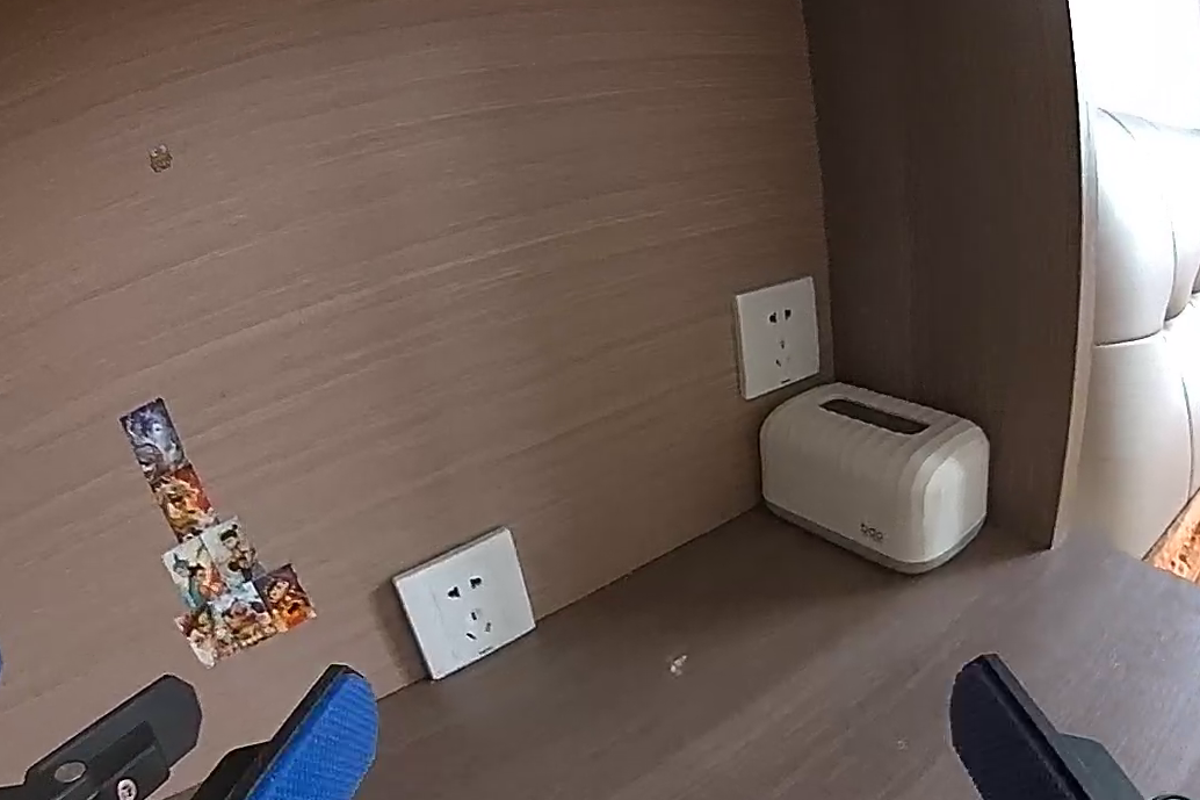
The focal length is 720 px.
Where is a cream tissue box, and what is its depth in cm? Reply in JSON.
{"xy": [870, 481], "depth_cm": 49.1}
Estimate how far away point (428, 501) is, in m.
0.43
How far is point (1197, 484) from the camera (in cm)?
80.7
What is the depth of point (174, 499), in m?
0.33
